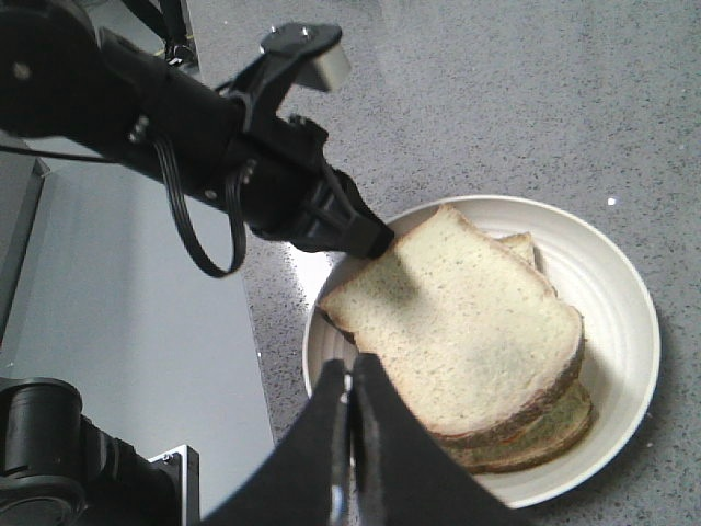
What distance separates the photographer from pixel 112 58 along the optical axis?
9.14 inches

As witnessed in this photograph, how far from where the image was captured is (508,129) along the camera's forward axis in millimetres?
467

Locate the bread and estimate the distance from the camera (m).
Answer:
[461, 324], 0.293 m

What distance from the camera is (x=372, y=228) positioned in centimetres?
28.5

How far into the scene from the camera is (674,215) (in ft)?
1.16

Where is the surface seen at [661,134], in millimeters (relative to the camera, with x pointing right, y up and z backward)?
(232, 86, -403)

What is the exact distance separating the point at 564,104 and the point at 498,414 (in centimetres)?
31.3

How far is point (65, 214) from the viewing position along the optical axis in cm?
261.1

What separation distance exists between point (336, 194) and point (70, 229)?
100.20 inches

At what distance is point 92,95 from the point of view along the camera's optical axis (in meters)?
0.23

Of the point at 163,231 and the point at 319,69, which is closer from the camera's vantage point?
the point at 319,69

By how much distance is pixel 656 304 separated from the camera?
0.32 metres

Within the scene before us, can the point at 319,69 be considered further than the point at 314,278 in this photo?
No

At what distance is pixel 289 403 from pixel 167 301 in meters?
1.66

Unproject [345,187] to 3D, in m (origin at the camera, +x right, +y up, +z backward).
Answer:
(-0.001, 0.035, -0.299)

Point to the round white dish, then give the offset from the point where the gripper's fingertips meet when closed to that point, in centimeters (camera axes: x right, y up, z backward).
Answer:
(624, 328), offset (15.1, -1.1, -18.6)

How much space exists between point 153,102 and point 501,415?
0.21m

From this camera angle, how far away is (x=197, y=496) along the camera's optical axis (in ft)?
1.54

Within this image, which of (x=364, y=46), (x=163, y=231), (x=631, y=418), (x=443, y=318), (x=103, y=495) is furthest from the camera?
(x=163, y=231)
